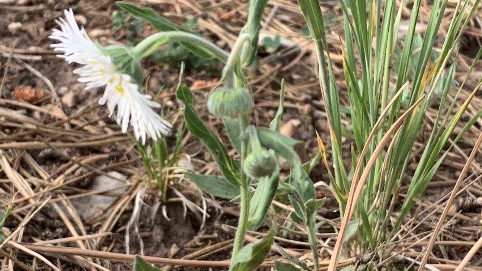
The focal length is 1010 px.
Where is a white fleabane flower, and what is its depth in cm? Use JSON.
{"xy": [108, 79], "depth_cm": 30.4}
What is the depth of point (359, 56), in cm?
36.2
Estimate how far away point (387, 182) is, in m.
0.365
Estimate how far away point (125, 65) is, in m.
0.299
